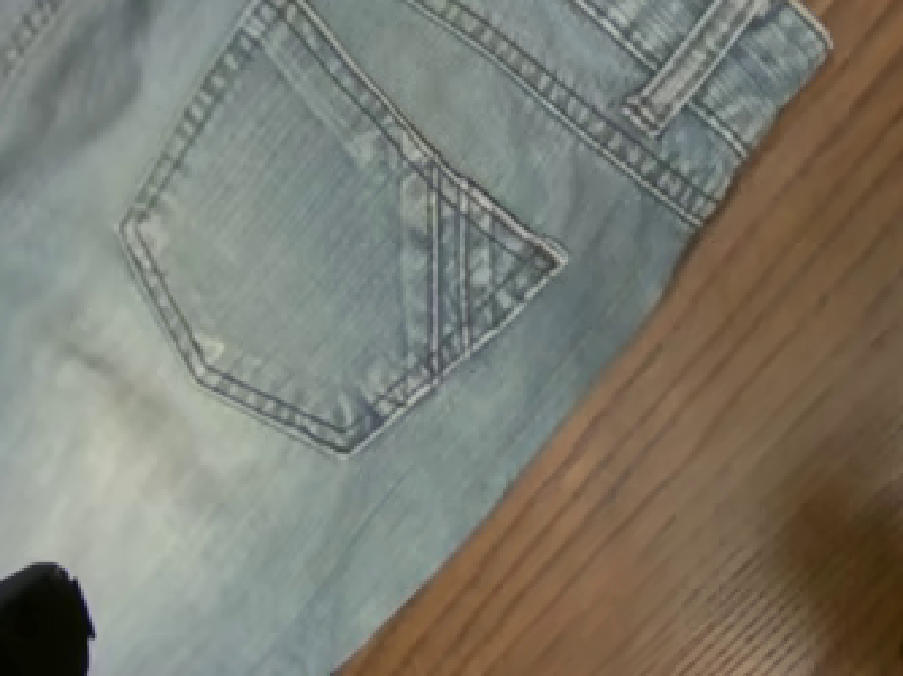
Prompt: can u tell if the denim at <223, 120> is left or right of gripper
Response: Left

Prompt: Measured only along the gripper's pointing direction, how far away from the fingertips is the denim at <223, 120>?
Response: 22.9 cm

